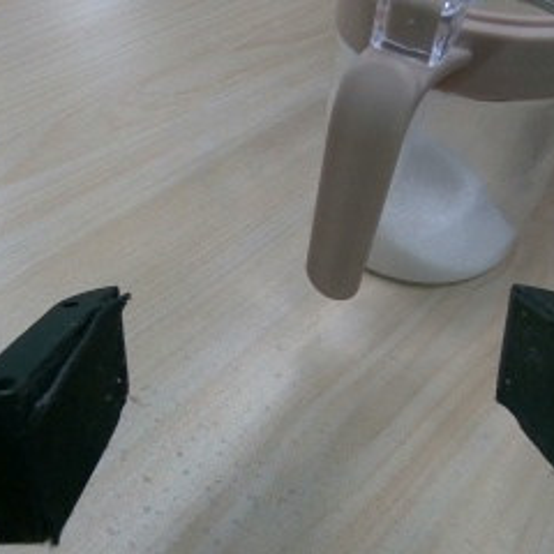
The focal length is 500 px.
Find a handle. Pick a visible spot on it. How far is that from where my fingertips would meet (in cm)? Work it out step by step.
Where the fingertips would meet: at (317, 310), depth: about 11.4 cm
Handle: at (384, 86), depth: about 10.7 cm
Forward = object depth - fingertip depth = 10.7 - 11.4 = -0.7 cm
Right of the fingertips: about 1.4 cm
Down from the fingertips: about -4.8 cm
Distance = sqrt(forward^2 + right^2 + down^2) = sqrt((-0.7)^2 + 1.4^2 + (-4.8)^2) = 5.0 cm
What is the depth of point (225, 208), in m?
0.21
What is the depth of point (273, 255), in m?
0.19
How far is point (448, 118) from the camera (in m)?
0.13
